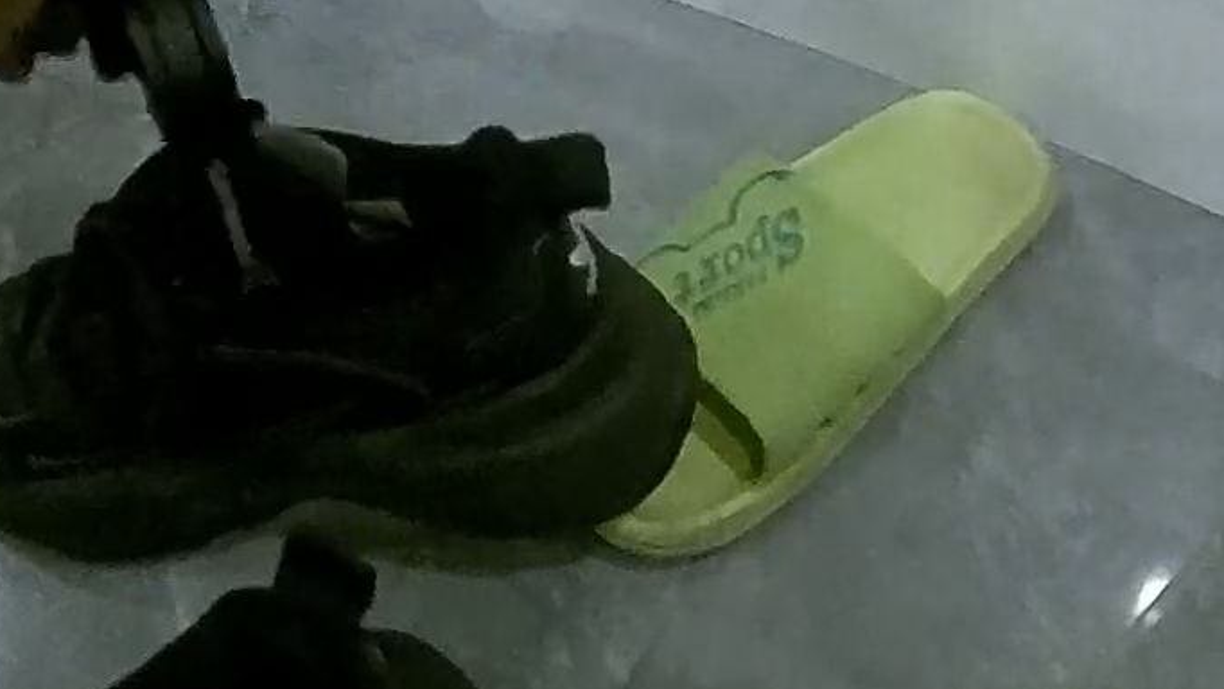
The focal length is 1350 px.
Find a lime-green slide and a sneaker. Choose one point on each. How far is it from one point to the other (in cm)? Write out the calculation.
Lime-green slide: pixel (822, 271), depth ≈ 43.0 cm
Sneaker: pixel (444, 377), depth ≈ 37.7 cm
Gap across the image ≈ 12.5 cm
Depth gap = 43.0 - 37.7 = 5.3 cm
Distance = √(gap across the image² + depth gap²) = √(12.5² + 5.3²) = 13.6 cm
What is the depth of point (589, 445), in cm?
38.8
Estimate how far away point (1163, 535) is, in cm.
43.6
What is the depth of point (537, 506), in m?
0.401
